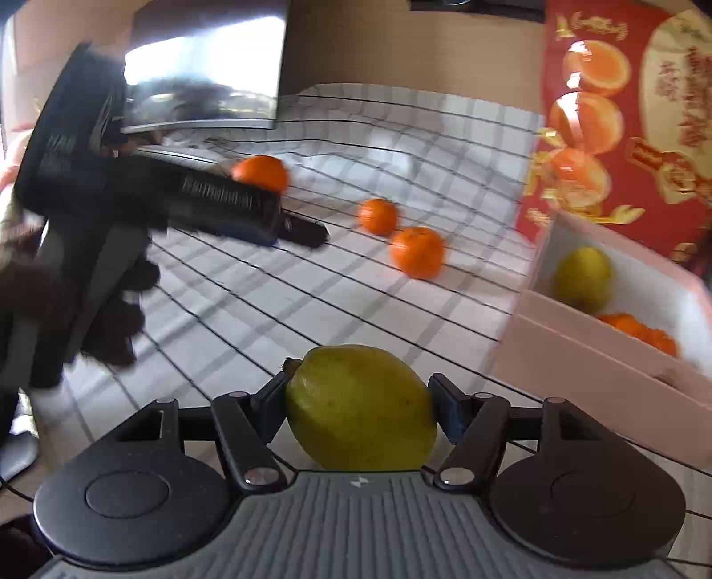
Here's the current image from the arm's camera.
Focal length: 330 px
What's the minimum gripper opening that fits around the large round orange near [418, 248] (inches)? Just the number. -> 1.8
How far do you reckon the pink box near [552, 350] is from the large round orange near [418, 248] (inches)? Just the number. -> 5.7
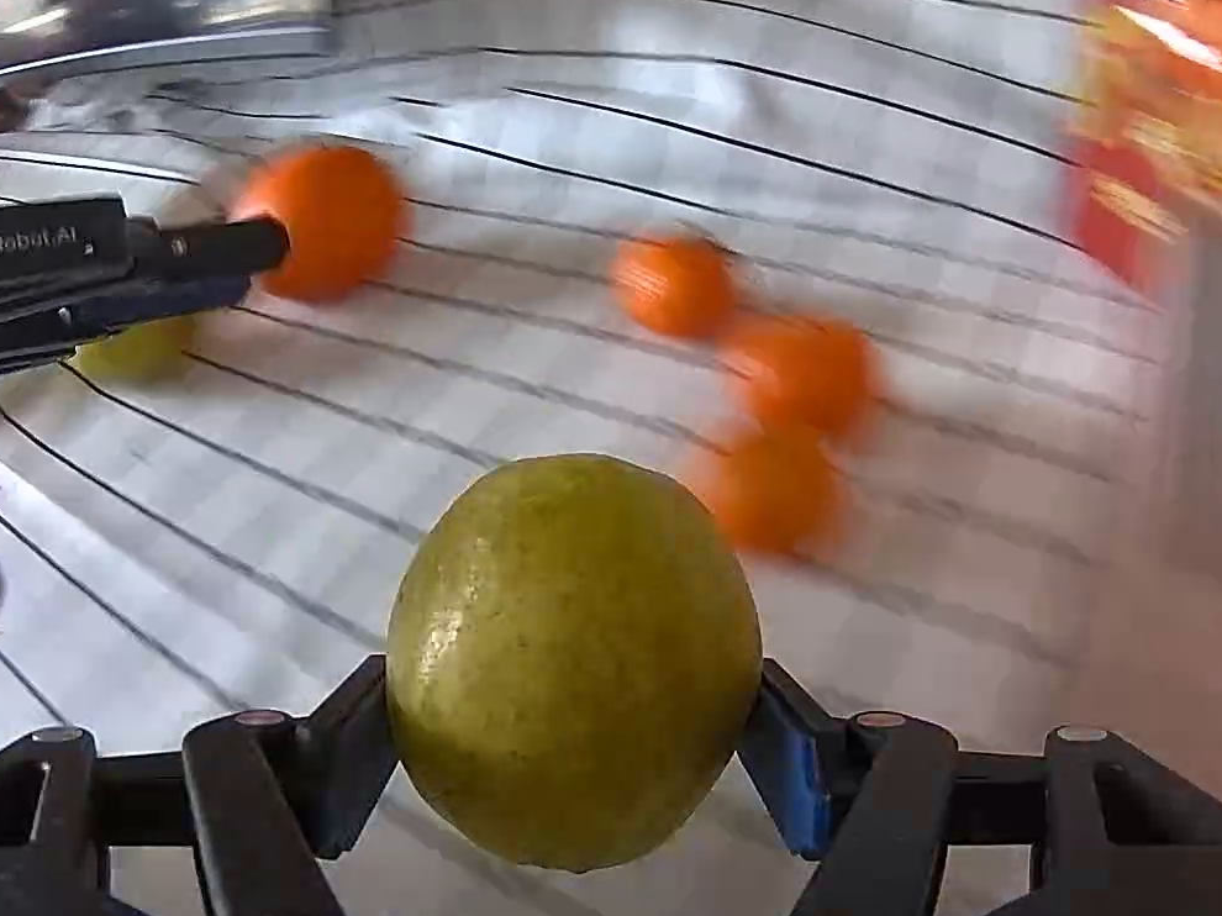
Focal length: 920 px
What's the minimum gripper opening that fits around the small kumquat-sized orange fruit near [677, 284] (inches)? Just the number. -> 1.8
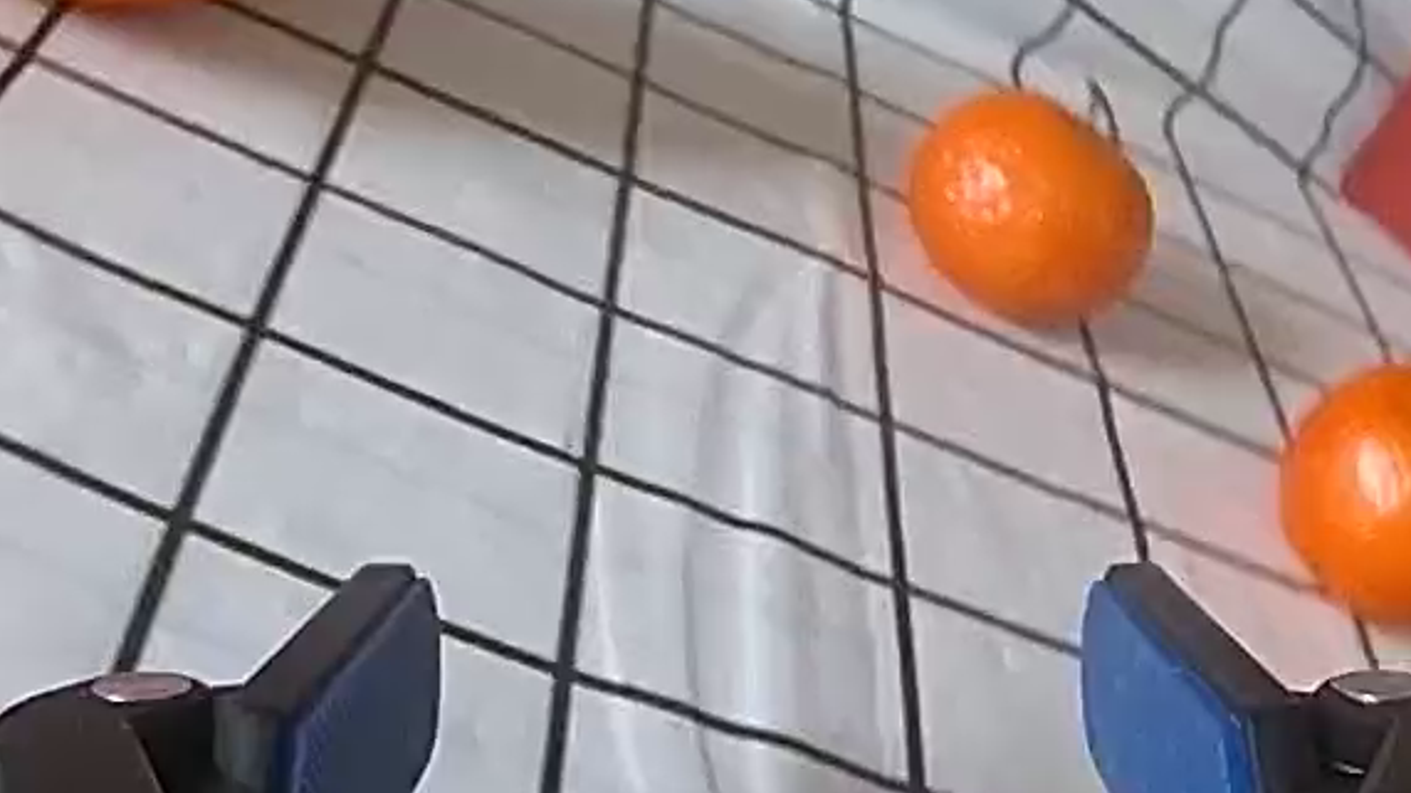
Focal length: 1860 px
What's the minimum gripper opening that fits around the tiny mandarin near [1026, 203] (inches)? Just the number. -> 1.8
